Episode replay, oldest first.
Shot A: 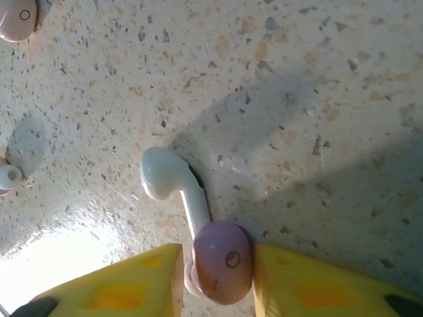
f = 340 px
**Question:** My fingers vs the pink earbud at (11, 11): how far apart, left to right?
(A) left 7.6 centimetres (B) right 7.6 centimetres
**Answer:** A

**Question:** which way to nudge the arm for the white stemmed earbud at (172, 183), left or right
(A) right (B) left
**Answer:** B

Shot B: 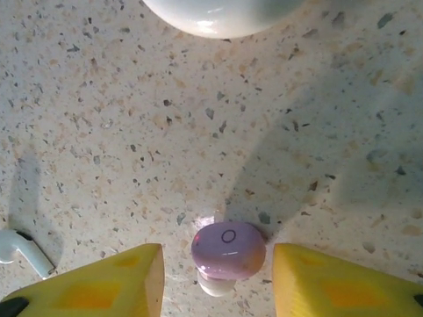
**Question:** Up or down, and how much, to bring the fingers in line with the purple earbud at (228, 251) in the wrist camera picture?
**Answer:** up 0.3 centimetres

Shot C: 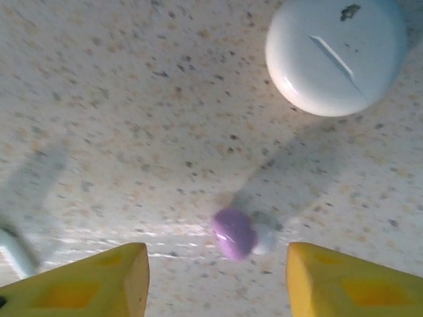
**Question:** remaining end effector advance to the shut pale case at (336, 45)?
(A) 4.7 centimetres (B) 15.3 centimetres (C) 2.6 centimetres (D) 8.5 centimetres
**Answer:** A

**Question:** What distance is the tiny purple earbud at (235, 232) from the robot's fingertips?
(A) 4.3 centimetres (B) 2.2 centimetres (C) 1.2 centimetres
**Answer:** A

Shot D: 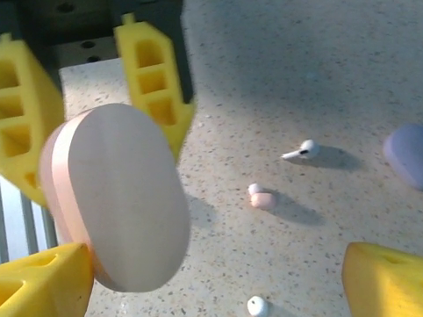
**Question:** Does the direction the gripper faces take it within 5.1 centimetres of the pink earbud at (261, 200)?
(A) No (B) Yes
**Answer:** A

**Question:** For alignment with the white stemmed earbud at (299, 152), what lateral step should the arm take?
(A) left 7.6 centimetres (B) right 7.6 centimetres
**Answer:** B

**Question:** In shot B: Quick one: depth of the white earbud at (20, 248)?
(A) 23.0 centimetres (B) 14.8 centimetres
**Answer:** B

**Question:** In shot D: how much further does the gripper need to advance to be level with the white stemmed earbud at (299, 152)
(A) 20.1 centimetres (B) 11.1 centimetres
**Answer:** A

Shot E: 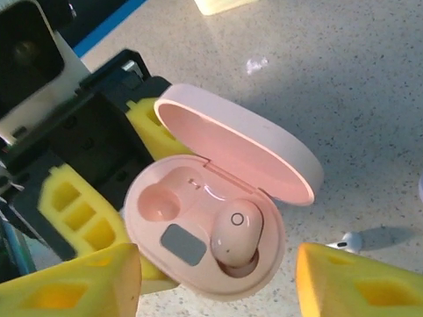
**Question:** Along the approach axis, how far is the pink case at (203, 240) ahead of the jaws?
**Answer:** 1.8 centimetres

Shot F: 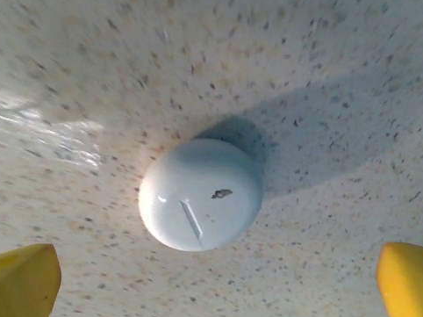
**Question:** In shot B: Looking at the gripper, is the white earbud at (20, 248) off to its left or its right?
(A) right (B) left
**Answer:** B

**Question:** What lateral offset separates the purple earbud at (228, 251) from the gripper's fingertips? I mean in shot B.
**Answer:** right 0.3 centimetres

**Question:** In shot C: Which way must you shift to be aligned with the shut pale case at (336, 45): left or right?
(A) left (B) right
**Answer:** B

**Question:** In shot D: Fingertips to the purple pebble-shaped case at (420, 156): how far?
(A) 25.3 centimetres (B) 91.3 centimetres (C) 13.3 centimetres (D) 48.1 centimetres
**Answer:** A

